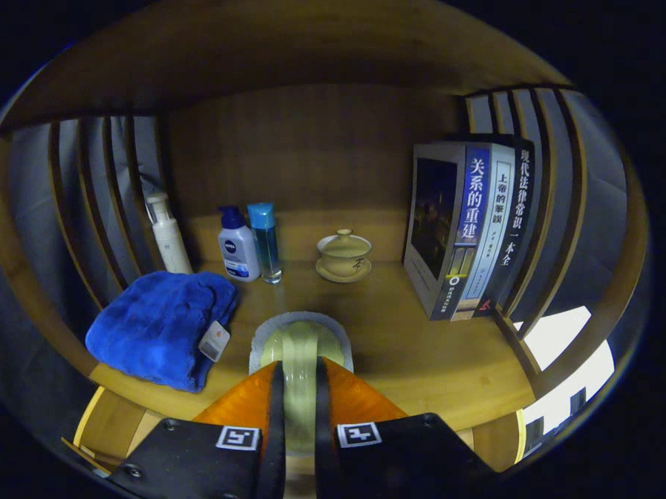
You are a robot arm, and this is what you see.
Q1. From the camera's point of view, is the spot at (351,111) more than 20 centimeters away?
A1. Yes.

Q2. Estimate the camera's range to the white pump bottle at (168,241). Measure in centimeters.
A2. About 33.6 centimeters.

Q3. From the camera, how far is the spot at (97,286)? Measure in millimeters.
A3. About 202 millimeters.

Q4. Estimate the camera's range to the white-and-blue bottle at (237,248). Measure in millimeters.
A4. About 358 millimeters.

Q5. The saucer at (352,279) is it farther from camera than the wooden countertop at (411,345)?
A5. Yes.

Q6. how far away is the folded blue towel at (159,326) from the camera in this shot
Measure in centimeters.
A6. About 19.7 centimeters.

